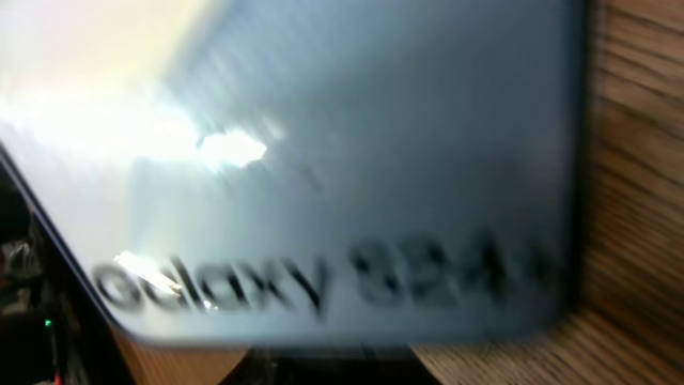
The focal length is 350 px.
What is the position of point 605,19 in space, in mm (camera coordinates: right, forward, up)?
(78, 101, 50)

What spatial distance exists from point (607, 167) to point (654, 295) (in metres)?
0.038

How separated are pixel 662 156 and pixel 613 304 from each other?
4.4 cm

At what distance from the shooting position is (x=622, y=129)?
0.099m

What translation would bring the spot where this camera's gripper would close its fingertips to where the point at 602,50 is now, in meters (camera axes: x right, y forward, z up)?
(0.078, 0.006, 0.076)

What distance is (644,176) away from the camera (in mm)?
97

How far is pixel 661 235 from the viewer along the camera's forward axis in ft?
0.313

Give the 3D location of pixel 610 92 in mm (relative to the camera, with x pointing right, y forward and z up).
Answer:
(79, 100, 29)

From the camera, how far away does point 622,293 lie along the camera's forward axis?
0.101 meters

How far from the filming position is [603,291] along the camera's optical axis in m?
0.103

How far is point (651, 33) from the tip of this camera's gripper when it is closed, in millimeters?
117

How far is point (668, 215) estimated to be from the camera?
0.309 feet

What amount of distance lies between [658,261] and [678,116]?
0.131ft

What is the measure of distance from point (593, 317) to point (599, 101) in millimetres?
65

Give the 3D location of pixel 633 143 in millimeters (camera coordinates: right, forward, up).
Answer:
(84, 98, 13)

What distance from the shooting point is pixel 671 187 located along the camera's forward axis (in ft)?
0.308

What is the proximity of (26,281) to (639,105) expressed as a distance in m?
0.442

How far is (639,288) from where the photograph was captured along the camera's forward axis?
9.9 centimetres

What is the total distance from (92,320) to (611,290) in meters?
0.362

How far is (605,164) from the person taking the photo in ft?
0.334
